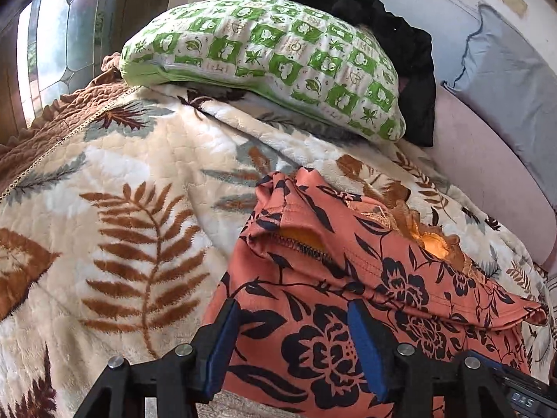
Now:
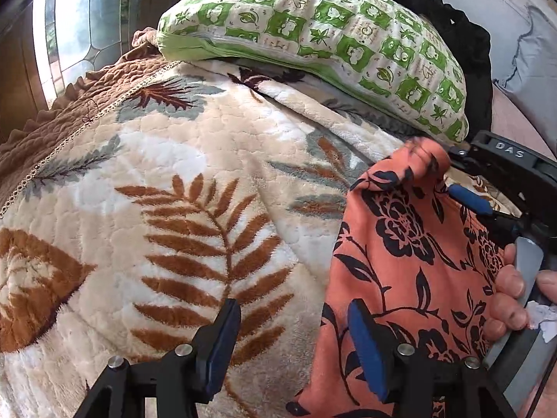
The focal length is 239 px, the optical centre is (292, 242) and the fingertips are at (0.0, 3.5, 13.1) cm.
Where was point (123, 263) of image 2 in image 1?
[81, 251]
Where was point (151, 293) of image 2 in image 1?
[99, 272]
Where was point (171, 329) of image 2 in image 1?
[111, 299]
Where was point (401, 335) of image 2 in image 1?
[297, 305]
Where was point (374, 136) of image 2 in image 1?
[303, 142]
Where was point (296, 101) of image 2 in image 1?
[231, 117]
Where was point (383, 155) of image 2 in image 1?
[307, 157]
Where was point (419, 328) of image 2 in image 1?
[316, 302]
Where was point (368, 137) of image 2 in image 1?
[294, 143]
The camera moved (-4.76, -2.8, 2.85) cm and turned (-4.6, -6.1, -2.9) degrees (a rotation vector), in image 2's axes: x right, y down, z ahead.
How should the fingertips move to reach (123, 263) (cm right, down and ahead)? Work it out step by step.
In image 1: (81, 251)
Lens distortion: too large to triangulate
Depth ≈ 13.2 cm
Right of the camera ≈ -11.5 cm
Down from the camera ≈ 1.4 cm
Offset = (right, down, depth) − fingertips = (-11.5, 1.4, 13.2) − (0.0, 3.5, 13.1) = (-11.5, -2.1, 0.1) cm
Between the fingers? no
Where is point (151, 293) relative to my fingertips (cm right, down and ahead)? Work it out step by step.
In image 1: (99, 272)
Lens distortion: large, but it has little effect on this depth
With the camera's turn undone = (99, 272) rotated by (4.6, 6.1, 2.9) degrees = (138, 243)
Parallax in y = 243 − 293 = -50 px
Pixels from centre = 243 − 242 = 1 px
Depth = (focal length × move down − pixels from centre × move ahead) ÷ parallax = (239 × (-2.8) − 1 × 2.85) ÷ (-50) = (-669.2 − 2.85) ÷ (-50) = -672.05 ÷ (-50) = 13.4 cm
Right of the camera ≈ -9.2 cm
Down from the camera ≈ 3.3 cm
Offset = (right, down, depth) − fingertips = (-9.2, 3.3, 13.4) − (0.0, 3.5, 13.1) = (-9.2, -0.2, 0.3) cm
Between the fingers? no
